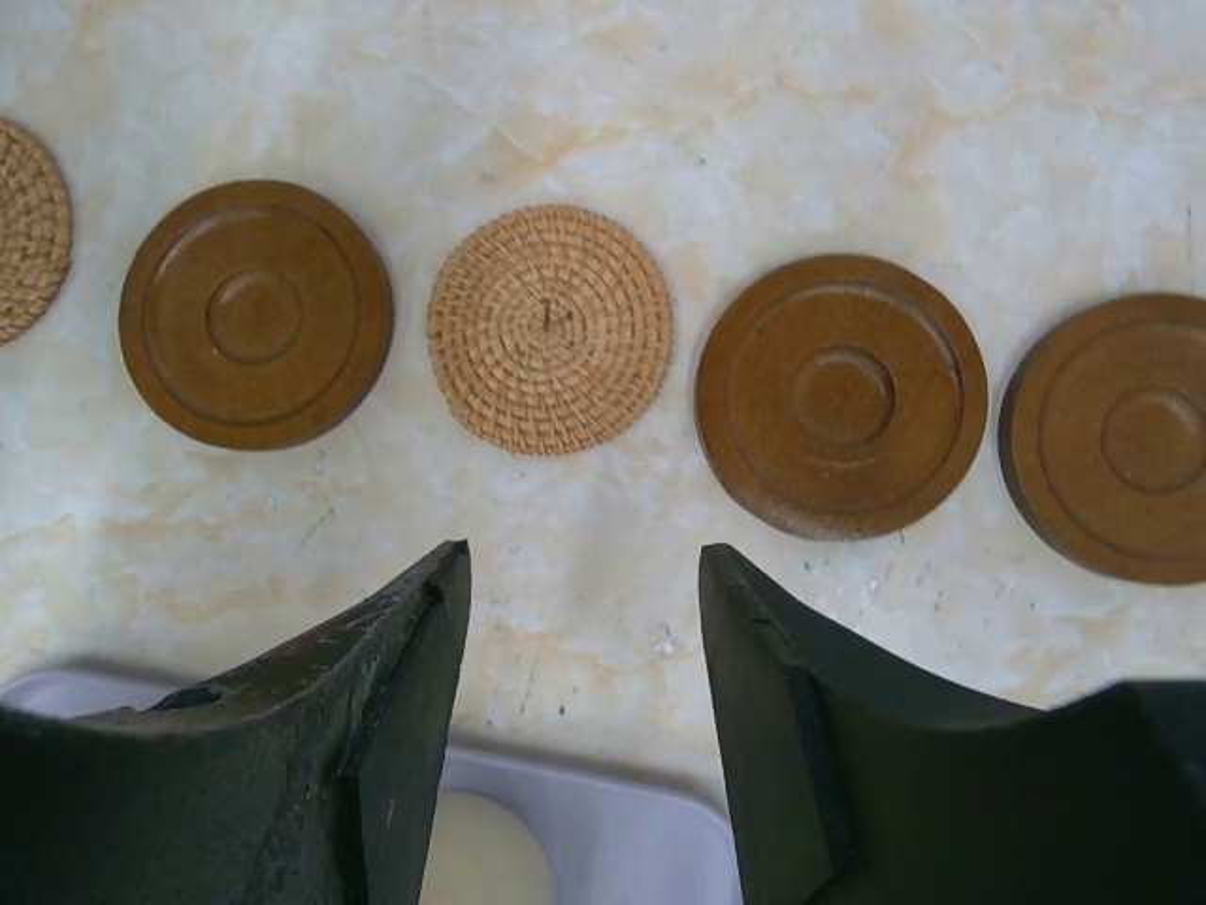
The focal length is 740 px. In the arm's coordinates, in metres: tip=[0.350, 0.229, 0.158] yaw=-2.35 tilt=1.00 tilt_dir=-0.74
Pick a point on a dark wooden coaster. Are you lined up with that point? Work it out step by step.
Dark wooden coaster: pixel (843, 385)
Going straight down, the gripper lands at: (612, 556)
Gap right in the image ~ 0.088 m
Gap up in the image ~ 0.066 m
Image right, in the arm's axes = (cos(yaw), sin(yaw)) = (cos(-2.35), sin(-2.35)) = (-0.703, -0.711)
Image up, in the arm's axes = (-sin(yaw), cos(yaw)) = (0.711, -0.703)
Move = gap right * image right + gap up * image up = 0.088 * (-0.703, -0.711) + 0.066 * (0.711, -0.703) = (-0.015, -0.109) m
Target = tip + move = (0.350, 0.229) + (-0.015, -0.109) = (0.335, 0.120) m
Length of the move = sqrt((-0.015)**2 + (-0.109)**2) = 0.110 m
Lined up (within 0.02 m)? 0.110 >= 0.02, so no
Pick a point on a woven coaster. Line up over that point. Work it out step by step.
Woven coaster: pixel (551, 315)
Going straight down, the gripper lands at: (612, 556)
Gap right in the image ~ -0.023 m
Gap up in the image ~ 0.093 m
Image right, in the arm's axes = (cos(yaw), sin(yaw)) = (cos(-2.35), sin(-2.35)) = (-0.703, -0.711)
Image up, in the arm's axes = (-sin(yaw), cos(yaw)) = (0.711, -0.703)
Move = gap right * image right + gap up * image up = -0.023 * (-0.703, -0.711) + 0.093 * (0.711, -0.703) = (0.082, -0.049) m
Target = tip + move = (0.350, 0.229) + (0.082, -0.049) = (0.432, 0.180) m
Length of the move = sqrt(0.082**2 + (-0.049)**2) = 0.096 m
Lined up to begin with (within 0.02 m)? 0.096 >= 0.02, so no
